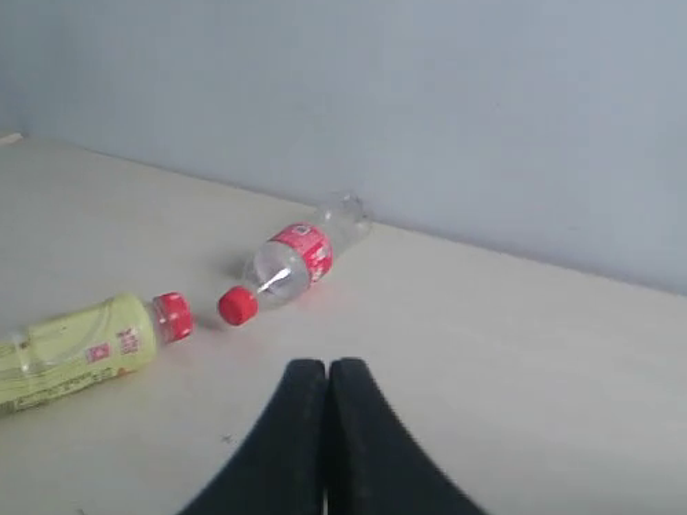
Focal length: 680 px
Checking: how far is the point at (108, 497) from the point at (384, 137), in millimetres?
471 mm
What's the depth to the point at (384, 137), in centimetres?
76.3 cm
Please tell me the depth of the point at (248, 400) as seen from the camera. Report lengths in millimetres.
538 mm
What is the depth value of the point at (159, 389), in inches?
21.6 in
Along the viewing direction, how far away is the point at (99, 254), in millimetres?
735 mm
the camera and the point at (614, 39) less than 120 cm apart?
Yes
